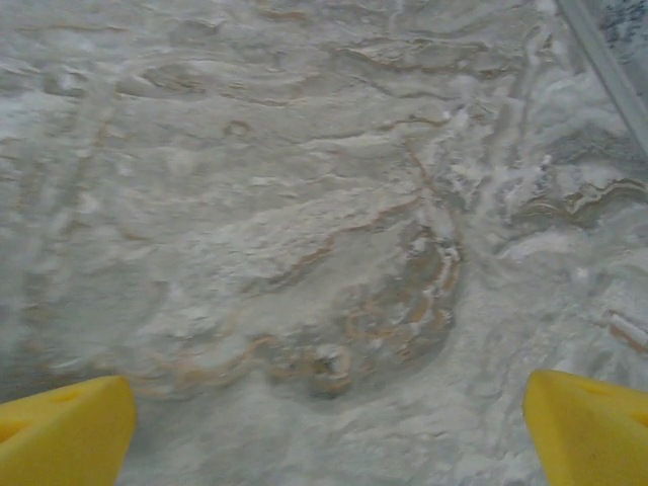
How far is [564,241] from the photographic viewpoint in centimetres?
21.3

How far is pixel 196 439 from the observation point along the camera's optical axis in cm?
17.0

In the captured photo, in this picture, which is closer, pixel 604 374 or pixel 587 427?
pixel 587 427

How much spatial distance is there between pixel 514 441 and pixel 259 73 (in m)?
0.24

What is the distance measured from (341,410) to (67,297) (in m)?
0.14

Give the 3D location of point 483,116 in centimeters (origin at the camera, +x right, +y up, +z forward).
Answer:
(9.3, 7.5, 23.2)

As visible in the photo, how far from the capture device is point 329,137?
225 mm

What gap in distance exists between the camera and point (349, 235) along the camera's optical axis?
0.21 metres

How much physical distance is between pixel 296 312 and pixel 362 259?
43 mm

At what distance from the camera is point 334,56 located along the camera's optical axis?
246 mm

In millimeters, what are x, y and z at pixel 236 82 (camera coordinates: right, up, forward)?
(-53, 96, 235)

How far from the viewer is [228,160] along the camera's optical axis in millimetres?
217

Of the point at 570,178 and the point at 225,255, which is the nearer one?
the point at 225,255

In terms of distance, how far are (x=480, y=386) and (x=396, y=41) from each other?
0.692 feet

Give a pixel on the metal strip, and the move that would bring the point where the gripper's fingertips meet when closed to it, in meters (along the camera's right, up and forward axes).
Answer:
(608, 61), offset (0.198, 0.164, 0.183)

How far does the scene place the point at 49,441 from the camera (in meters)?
0.07

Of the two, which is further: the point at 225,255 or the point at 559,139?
the point at 559,139

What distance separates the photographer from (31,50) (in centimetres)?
23.4
